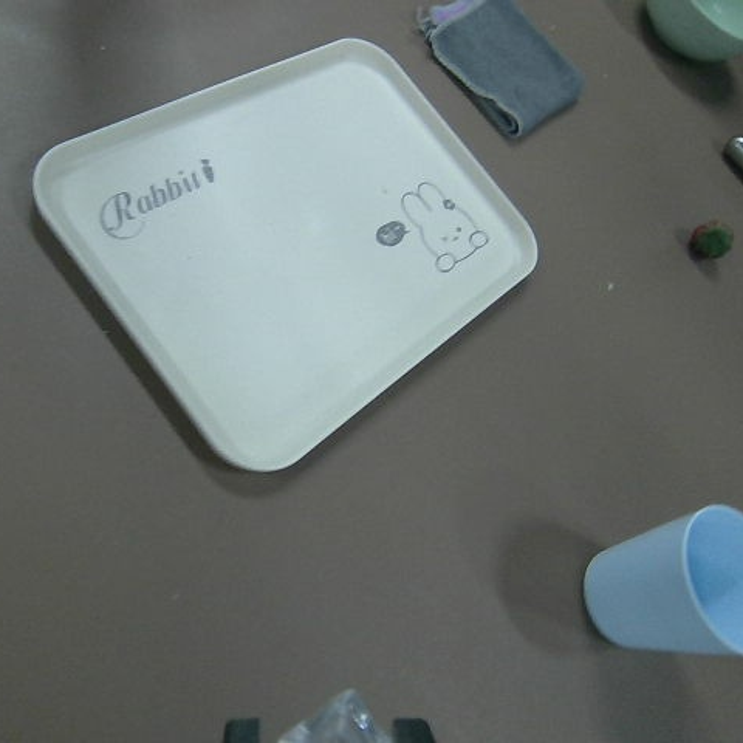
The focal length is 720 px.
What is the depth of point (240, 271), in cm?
43.2
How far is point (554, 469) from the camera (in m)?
0.47
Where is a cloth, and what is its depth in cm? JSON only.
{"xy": [517, 78], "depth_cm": 60.7}
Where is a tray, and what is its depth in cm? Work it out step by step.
Position in the image: (287, 231)
Opposite edges: (180, 99), (401, 374)
Apparent span = sqrt((401 - 180)^2 + (374 - 99)^2) = 353 px
Real span: about 22.2 cm
Distance = focal length * real span / apparent span = 720 * 22.2 / 353 = 45.3 cm
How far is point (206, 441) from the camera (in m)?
0.38
